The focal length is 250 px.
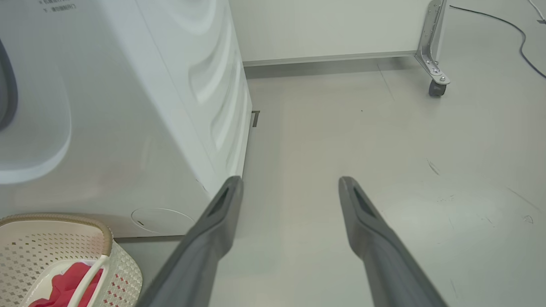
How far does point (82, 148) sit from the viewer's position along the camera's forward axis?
1.064ft

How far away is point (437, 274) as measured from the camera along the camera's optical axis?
1.370ft

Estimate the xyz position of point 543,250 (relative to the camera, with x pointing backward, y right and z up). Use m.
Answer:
(-0.416, 0.521, -0.184)

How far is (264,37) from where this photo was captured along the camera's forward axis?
888 millimetres

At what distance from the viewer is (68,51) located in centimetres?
23.8

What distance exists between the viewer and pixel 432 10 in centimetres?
79.8

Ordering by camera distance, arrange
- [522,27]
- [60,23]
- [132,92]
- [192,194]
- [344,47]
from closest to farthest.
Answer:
[60,23] < [132,92] < [192,194] < [344,47] < [522,27]

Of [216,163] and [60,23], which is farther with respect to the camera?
[216,163]

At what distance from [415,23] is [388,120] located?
35.7cm

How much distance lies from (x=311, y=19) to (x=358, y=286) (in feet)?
2.625

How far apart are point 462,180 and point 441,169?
0.051 meters

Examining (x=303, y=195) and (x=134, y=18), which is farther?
(x=303, y=195)

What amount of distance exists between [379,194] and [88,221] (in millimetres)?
588

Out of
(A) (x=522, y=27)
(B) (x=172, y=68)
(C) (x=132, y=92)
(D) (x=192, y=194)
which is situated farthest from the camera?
(A) (x=522, y=27)

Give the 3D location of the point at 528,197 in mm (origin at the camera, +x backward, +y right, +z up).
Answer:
(-503, 571, -95)

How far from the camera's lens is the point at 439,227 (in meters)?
0.485

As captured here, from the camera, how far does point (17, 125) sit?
325mm

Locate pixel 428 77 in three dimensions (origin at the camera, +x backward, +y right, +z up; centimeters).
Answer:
(-89.3, 55.9, 27.5)

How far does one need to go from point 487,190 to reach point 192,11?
70.5cm

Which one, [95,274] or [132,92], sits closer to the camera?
[132,92]

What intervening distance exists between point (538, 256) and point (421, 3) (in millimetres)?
766

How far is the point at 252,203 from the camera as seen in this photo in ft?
1.929

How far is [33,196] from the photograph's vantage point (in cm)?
40.2
